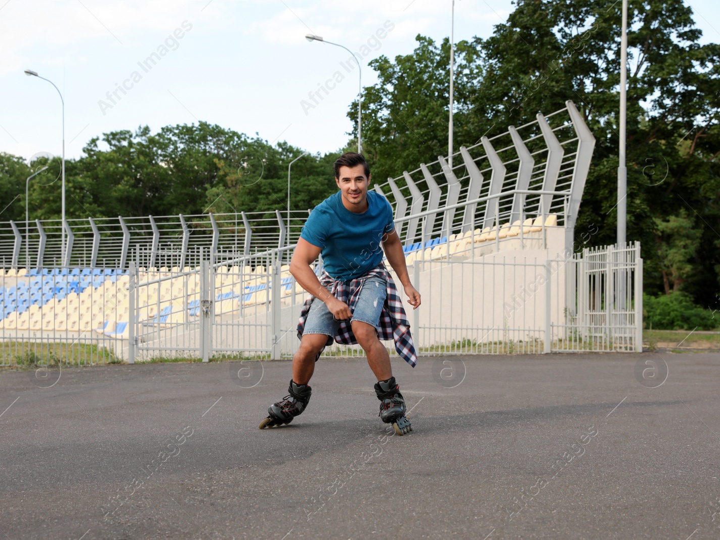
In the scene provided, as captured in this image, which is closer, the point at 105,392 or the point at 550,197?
the point at 105,392

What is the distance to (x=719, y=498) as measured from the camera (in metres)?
3.34

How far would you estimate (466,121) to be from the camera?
27744mm

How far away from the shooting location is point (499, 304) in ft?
48.1

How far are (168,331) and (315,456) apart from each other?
9.46m

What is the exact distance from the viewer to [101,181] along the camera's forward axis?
5898cm

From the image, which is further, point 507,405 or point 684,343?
point 684,343

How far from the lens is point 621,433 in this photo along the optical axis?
4.89 m

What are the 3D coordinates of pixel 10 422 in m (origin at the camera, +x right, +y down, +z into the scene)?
(-2.39, 1.05, 5.61)

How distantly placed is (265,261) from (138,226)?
912 inches

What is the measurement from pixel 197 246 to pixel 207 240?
0.43m

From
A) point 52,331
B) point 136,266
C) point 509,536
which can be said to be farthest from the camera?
point 52,331

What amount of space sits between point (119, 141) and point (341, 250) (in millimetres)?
60856

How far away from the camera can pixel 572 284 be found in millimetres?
13875

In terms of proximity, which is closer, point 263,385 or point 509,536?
point 509,536

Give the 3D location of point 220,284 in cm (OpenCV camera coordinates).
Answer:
(-212, 22, 1252)

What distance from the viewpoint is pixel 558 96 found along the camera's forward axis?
979 inches

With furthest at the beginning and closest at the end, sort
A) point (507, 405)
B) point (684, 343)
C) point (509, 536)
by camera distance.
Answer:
point (684, 343) → point (507, 405) → point (509, 536)

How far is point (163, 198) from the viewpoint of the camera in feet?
202

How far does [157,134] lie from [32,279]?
35.2 m

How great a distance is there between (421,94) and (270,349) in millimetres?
23870

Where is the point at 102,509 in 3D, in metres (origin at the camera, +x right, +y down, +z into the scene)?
(-0.98, 0.92, 3.14)

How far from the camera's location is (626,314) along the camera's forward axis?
520 inches
